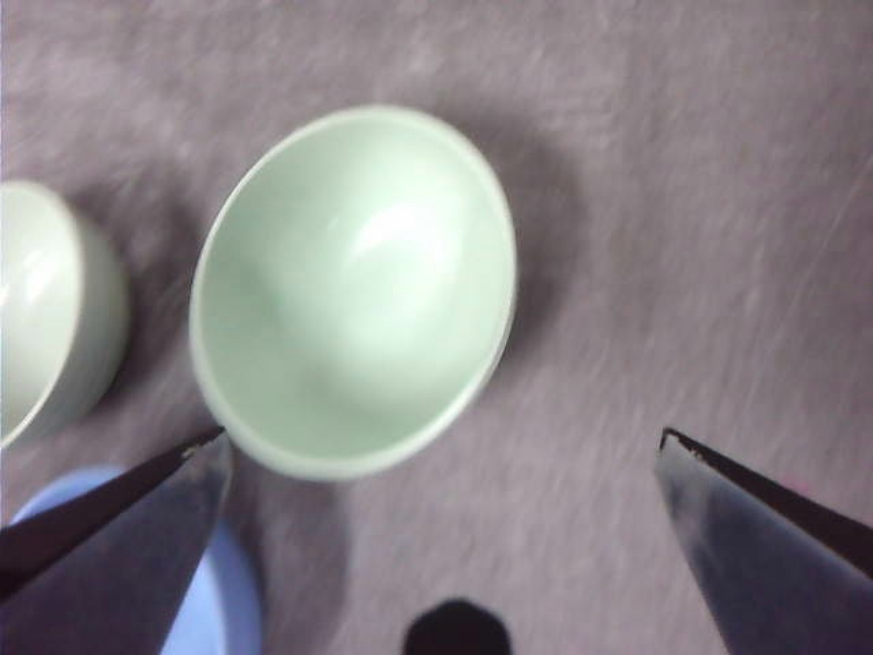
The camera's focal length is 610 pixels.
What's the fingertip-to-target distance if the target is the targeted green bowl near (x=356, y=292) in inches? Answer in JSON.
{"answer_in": 6.4}
